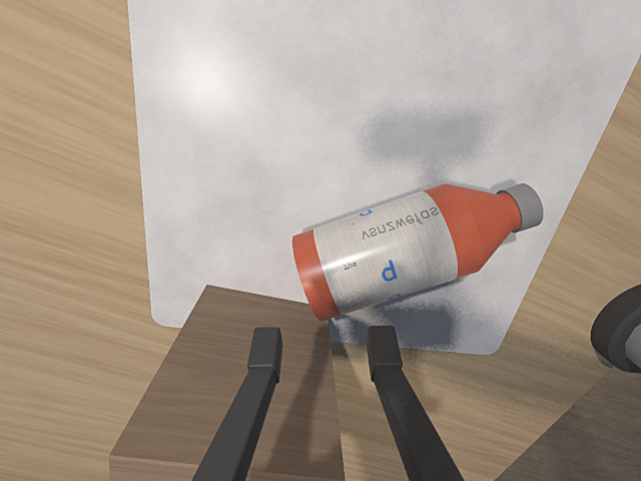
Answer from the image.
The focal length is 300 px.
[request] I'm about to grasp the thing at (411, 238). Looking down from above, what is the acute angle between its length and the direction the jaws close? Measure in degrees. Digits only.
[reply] 18
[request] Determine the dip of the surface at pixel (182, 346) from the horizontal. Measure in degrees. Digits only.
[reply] 90
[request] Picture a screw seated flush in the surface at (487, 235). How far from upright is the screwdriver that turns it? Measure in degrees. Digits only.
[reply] 32
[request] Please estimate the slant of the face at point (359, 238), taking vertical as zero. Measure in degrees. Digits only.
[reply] 38
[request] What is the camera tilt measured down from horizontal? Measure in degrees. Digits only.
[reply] 67
